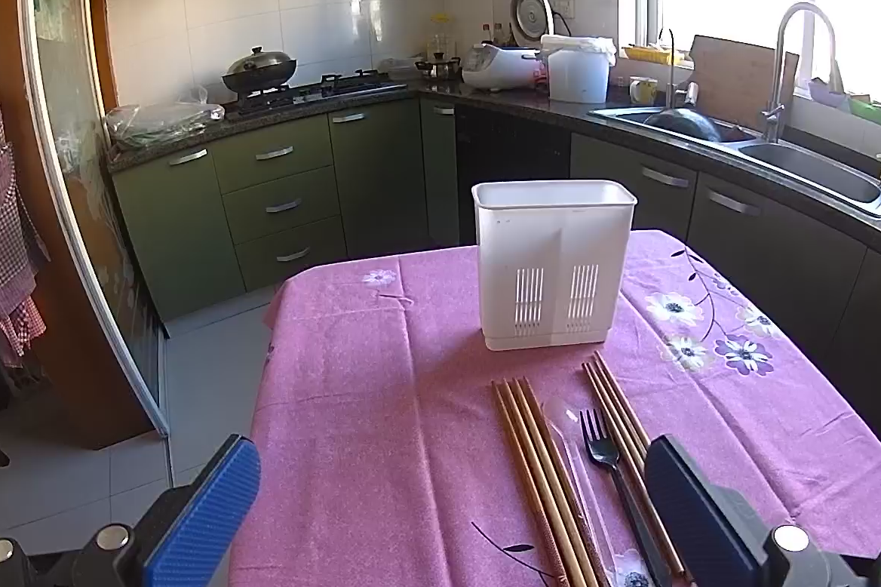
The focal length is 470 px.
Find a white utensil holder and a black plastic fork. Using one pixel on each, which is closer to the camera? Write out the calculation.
White utensil holder: pixel (553, 241), depth ≈ 39.5 cm
Black plastic fork: pixel (603, 452), depth ≈ 34.8 cm
Compare the depths: 34.8 < 39.5
Answer: black plastic fork
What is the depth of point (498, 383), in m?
0.430
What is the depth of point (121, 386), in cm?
112.1
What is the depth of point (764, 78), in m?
1.016
